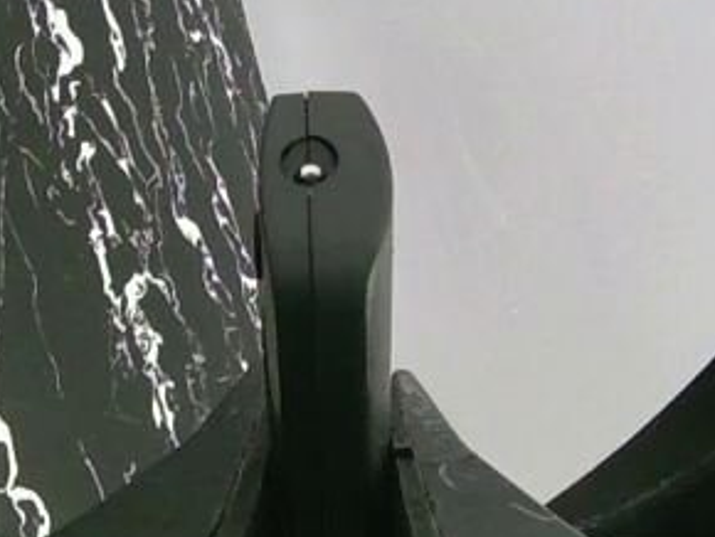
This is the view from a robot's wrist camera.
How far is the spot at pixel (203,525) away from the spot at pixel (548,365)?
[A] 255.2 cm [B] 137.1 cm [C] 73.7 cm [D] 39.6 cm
[C]
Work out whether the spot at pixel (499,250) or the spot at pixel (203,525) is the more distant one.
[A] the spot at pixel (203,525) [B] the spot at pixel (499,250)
[B]
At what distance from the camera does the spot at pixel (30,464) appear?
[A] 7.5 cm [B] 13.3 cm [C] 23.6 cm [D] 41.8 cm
[D]
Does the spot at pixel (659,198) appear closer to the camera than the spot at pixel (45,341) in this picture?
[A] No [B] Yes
[A]
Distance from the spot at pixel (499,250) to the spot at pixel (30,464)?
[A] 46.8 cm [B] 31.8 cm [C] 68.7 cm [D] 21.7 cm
[A]
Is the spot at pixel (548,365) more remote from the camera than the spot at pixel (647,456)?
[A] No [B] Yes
[B]
